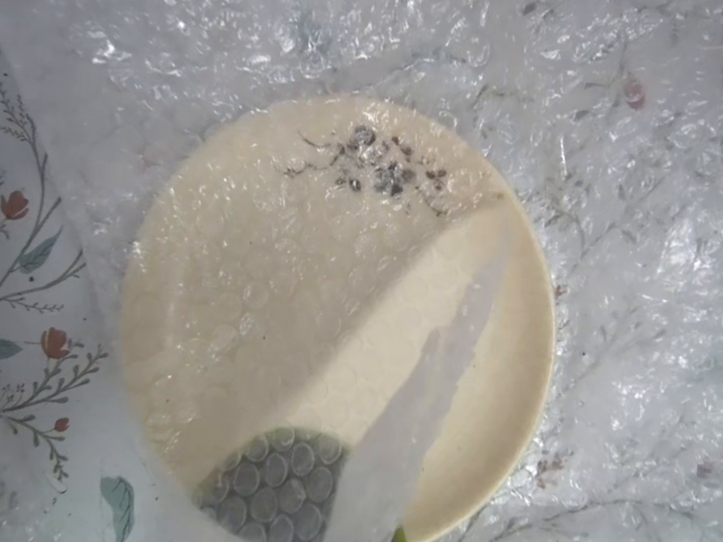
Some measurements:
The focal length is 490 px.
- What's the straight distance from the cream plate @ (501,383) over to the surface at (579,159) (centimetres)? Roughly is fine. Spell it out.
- Eight centimetres.
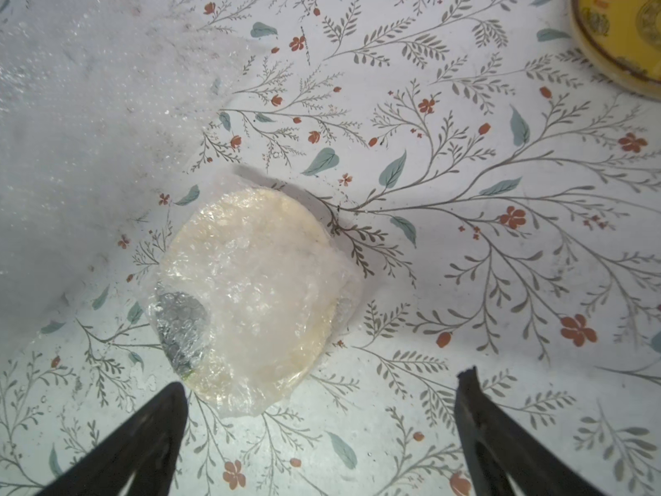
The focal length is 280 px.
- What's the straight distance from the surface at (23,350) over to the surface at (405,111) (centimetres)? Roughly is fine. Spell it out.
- Forty-two centimetres.
